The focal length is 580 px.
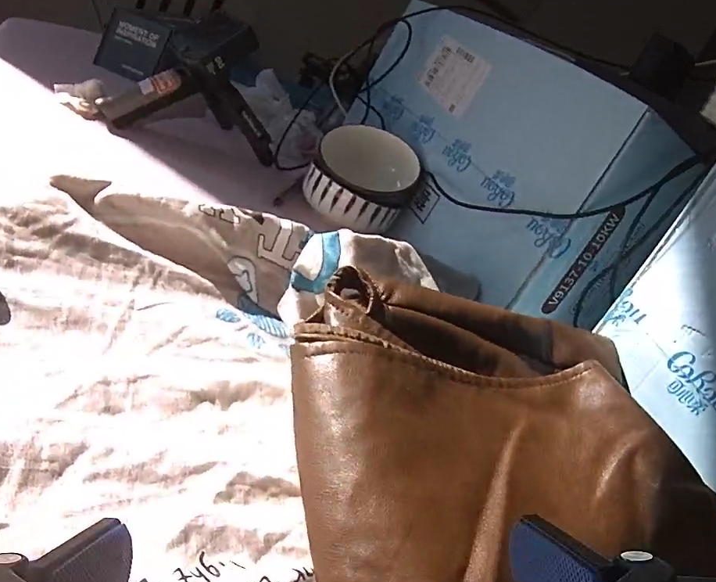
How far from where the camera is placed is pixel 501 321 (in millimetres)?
320

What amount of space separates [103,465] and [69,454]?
0.015m

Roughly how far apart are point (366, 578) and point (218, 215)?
0.252 meters

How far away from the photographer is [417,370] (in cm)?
26.2

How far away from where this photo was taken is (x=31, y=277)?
27.5cm

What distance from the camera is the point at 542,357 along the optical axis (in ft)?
1.085

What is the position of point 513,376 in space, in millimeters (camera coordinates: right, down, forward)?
(84, 44, 306)

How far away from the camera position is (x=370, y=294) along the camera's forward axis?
0.960 feet

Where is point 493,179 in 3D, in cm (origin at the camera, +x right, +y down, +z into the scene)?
(12.3, -10.3, 52.0)

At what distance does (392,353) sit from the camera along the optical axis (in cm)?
26.0

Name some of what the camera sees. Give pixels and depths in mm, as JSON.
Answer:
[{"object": "black-and-white striped bowl", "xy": [364, 175], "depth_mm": 584}, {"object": "grey printed shirt", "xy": [204, 234], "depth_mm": 361}, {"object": "folded brown leather garment", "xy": [462, 468], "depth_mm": 235}, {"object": "cartoon-print white bedsheet", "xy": [8, 390], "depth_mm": 217}]

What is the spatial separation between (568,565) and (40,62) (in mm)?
758

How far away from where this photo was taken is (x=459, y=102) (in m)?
0.591

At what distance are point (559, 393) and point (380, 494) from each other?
136 millimetres

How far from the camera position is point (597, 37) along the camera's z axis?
8.293 feet

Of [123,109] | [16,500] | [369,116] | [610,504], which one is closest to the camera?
[16,500]

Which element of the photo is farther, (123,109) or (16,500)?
(123,109)

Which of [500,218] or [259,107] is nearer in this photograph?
[500,218]
